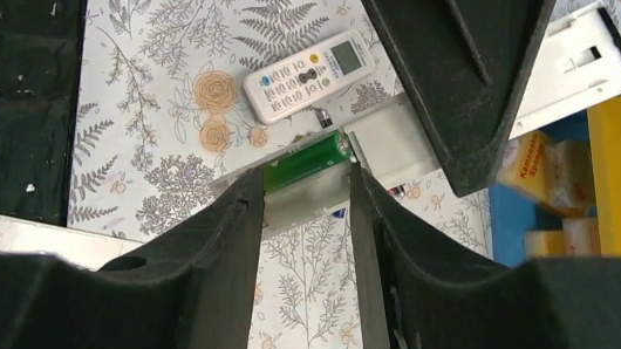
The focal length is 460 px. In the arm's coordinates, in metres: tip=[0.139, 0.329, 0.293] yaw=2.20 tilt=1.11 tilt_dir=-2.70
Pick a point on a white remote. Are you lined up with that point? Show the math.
White remote: pixel (288, 86)
Where the gripper would land if lowered straight down: (291, 179)
Offset right in the image: about 0.072 m
Offset up in the image: about 0.101 m
Image right, in the arm's axes = (cos(yaw), sin(yaw)) = (cos(2.20), sin(2.20)) = (-0.589, 0.808)
Image up, in the arm's axes = (-sin(yaw), cos(yaw)) = (-0.808, -0.589)
Move = offset right * image right + offset up * image up = 0.072 * (-0.589, 0.808) + 0.101 * (-0.808, -0.589) = (-0.124, -0.001) m
Goal = tip + move = (0.139, 0.329) + (-0.124, -0.001) = (0.015, 0.328) m
Length of the move = sqrt((-0.124)^2 + (-0.001)^2) = 0.124 m
Lined up (within 0.02 m)? 0.124 >= 0.02, so no
